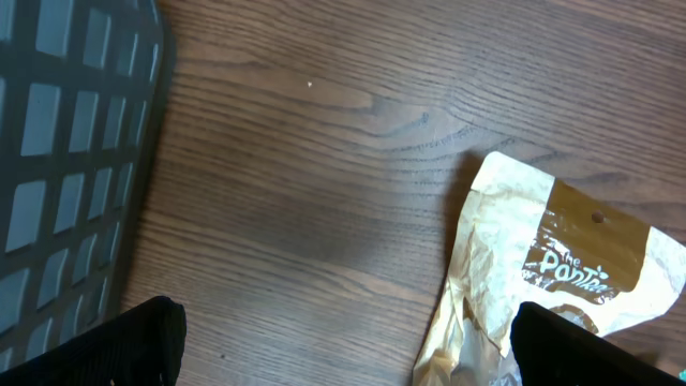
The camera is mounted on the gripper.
How far off is the spot at pixel (563,36) from whoever took this picture? Report lengths in cm.
About 23.1 cm
Is the spot at pixel (572,211) more distant from the camera than 30 cm?
No
Of the spot at pixel (504,224) and the spot at pixel (556,102), is the latter farther from the camera?
Yes
How far away does the spot at pixel (131,228) sit from the point where this was shot? Report lengths in cm.
About 24.9 cm
How far away does the spot at pixel (522,82) sit from the point where this was shot? Report lengths in cm.
About 23.5 cm
